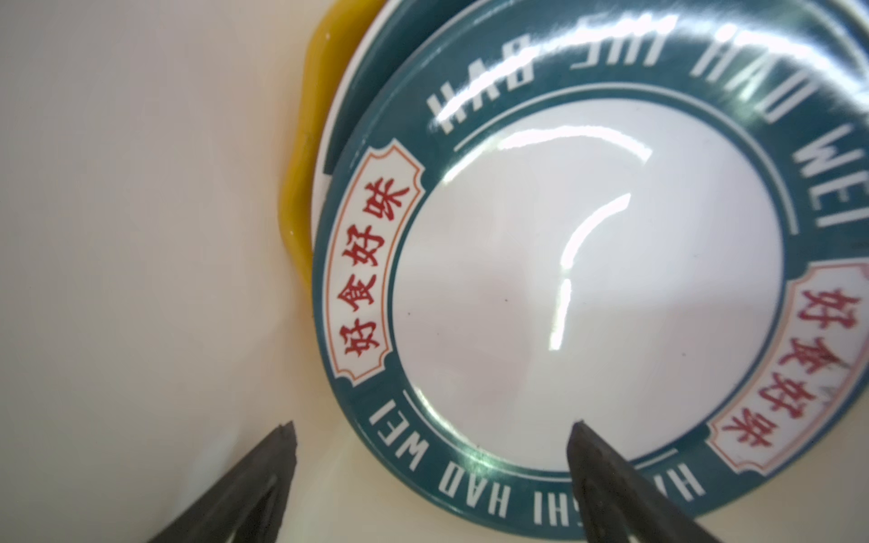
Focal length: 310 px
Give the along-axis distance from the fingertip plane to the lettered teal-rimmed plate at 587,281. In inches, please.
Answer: 1.3 in ahead.
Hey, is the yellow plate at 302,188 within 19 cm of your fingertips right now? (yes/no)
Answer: yes
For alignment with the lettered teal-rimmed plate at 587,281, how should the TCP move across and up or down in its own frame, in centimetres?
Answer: The gripper should go 5.6 cm right and 3.5 cm up.
